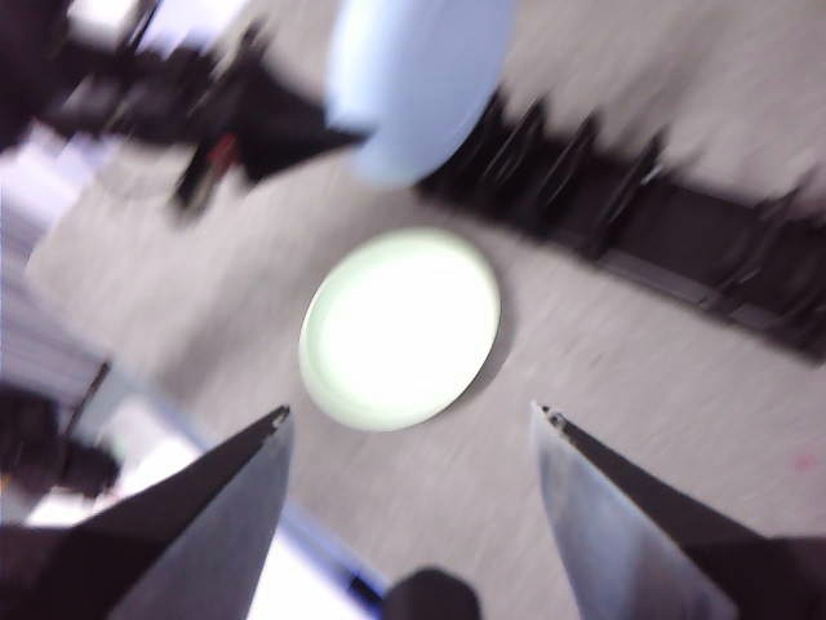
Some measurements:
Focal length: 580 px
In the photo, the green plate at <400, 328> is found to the left of the gripper.
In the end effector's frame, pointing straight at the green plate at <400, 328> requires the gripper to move down.
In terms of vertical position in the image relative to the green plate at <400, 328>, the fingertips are further down.
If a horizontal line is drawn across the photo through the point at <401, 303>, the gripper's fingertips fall below it.
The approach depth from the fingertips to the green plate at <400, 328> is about 16.3 in.
